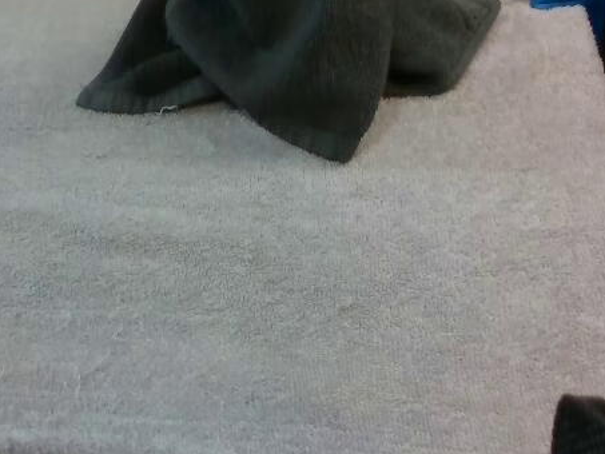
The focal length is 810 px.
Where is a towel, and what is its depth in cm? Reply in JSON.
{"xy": [303, 38], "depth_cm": 48.3}
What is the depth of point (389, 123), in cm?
51.8
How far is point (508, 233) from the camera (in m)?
0.443
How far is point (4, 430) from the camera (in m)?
0.388
